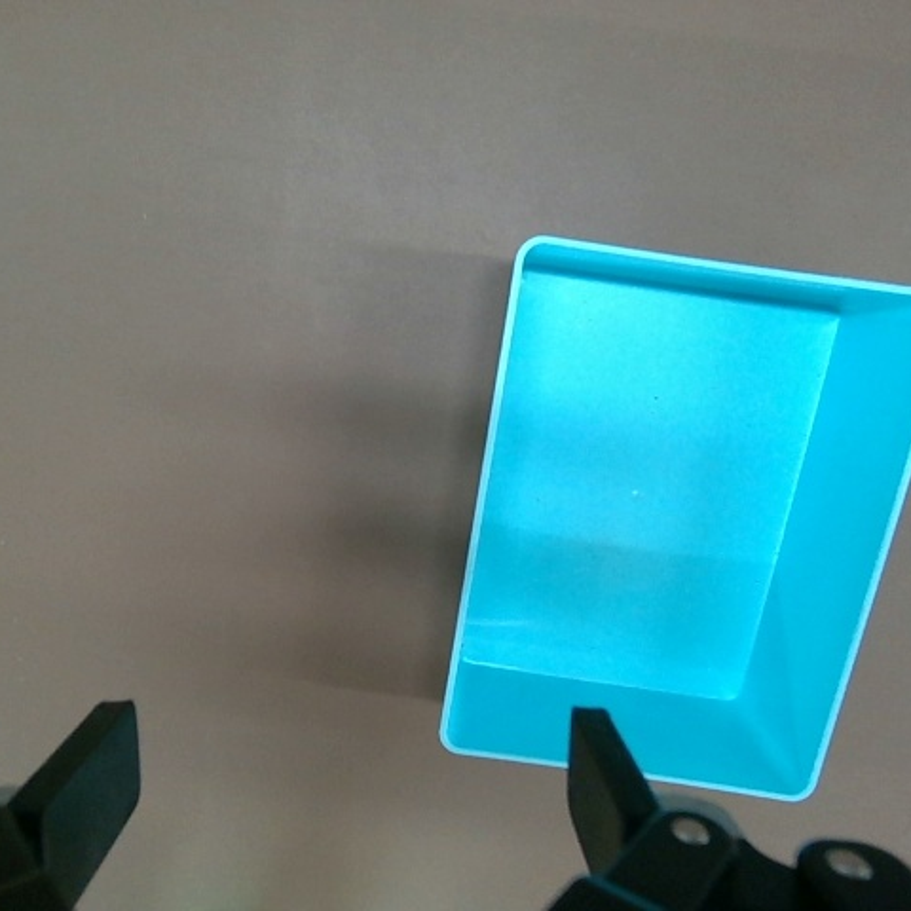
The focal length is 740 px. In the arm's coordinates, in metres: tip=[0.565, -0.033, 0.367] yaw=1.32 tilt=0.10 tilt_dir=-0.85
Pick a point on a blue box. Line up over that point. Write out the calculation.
Blue box: at (705, 427)
Going straight down, the gripper lands at: (418, 439)
Offset right in the picture ≈ 0.202 m
Offset up in the picture ≈ 0.007 m
Picture right, in the arm's axes = (cos(yaw), sin(yaw)) = (cos(1.32), sin(1.32)) = (0.248, 0.969)
Picture up, in the arm's axes = (-sin(yaw), cos(yaw)) = (-0.969, 0.248)
Move = offset right × picture right + offset up × picture up = 0.202 × (0.248, 0.969) + 0.007 × (-0.969, 0.248) = (0.043, 0.197) m
New position = tip + move = (0.565, -0.033) + (0.043, 0.197) = (0.608, 0.164) m
Distance to move = √(0.043² + 0.197²) = 0.202 m
Lined up before moving (within 0.02 m)? 0.202 ≥ 0.02, so no
